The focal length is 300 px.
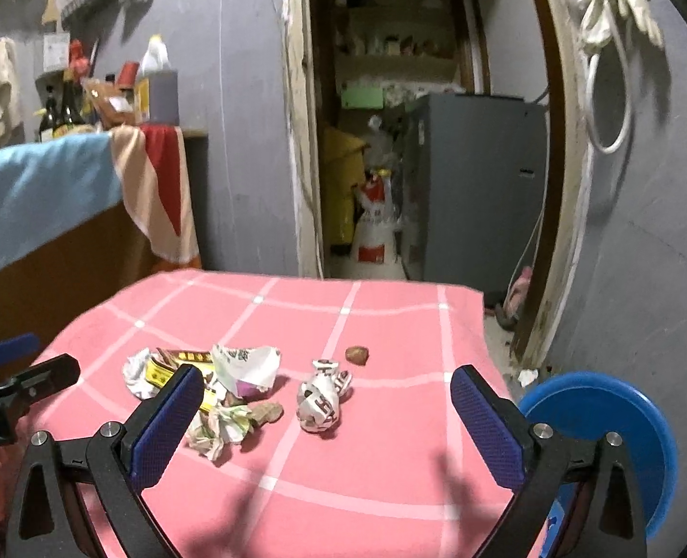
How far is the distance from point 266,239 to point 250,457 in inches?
24.08

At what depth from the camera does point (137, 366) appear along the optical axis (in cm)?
20.2

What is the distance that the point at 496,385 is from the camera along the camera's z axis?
204 millimetres

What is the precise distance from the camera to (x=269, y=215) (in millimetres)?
686

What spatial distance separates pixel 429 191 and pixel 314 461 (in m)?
0.97

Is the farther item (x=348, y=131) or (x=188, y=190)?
(x=348, y=131)

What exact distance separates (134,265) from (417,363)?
457 mm

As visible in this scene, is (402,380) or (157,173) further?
(157,173)

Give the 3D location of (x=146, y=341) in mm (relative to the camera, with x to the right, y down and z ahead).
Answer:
(-205, 66, 254)

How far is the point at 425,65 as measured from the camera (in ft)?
4.85

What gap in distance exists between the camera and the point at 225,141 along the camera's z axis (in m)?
0.60

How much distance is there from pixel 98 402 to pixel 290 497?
0.18 m

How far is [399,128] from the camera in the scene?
4.476 ft

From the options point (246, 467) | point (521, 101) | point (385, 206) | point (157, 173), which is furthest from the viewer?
point (385, 206)

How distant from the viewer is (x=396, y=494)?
13.1 cm

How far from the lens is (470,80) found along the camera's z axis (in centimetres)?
139.9

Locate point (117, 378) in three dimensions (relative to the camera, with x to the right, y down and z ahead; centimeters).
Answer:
(-20.6, 9.3, 20.1)

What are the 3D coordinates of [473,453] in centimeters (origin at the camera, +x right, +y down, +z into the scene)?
(8.1, 10.5, 14.4)

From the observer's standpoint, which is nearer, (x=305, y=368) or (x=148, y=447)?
(x=148, y=447)

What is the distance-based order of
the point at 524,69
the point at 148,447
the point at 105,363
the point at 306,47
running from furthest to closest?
the point at 524,69
the point at 306,47
the point at 105,363
the point at 148,447

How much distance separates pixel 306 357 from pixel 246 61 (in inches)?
25.71

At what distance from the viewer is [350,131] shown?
5.243 ft

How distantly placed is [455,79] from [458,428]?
2.02 meters
